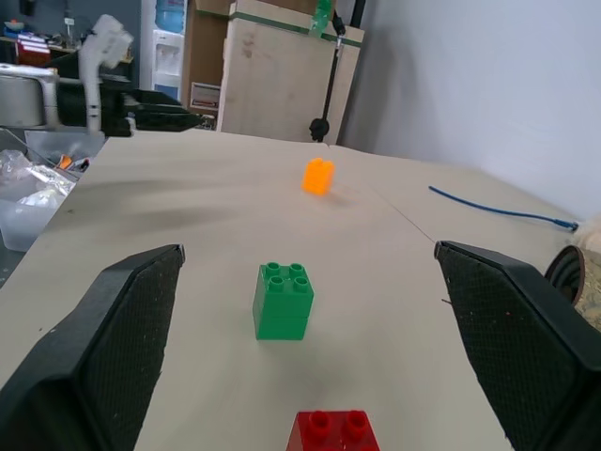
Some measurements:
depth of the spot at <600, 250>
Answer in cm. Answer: 46.3
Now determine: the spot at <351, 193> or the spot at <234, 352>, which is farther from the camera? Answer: spot at <351, 193>
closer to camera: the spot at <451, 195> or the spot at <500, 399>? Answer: spot at <500, 399>
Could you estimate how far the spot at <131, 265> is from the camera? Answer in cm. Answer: 8.0
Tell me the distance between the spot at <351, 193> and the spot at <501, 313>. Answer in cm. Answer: 49.4
